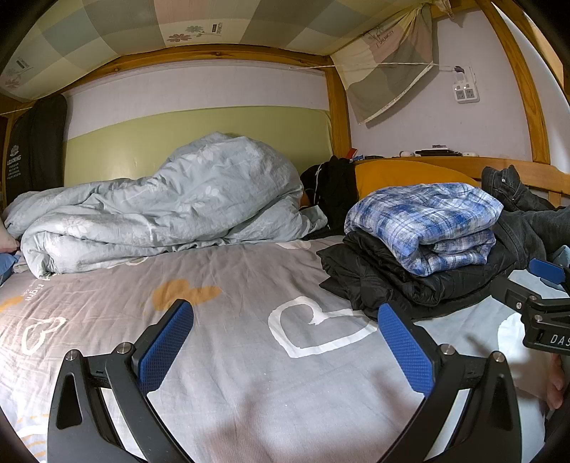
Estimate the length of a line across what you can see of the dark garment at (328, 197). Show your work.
Real size ≈ 19.3 cm
Edges: (308, 198), (357, 196)
Size in pixels = √((357 - 308)² + (198 - 196)²) = 49 px
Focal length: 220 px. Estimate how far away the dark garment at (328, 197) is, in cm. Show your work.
Distance from the camera = focal length · real size / size in pixels = 220 · 19.3 / 49 = 86.7 cm
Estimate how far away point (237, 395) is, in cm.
15.3
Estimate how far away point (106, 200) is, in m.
0.553
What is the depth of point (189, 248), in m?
0.583
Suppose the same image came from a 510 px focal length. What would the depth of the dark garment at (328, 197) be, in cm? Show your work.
Distance from the camera = focal length · real size / size in pixels = 510 · 19.3 / 49 = 200.9 cm
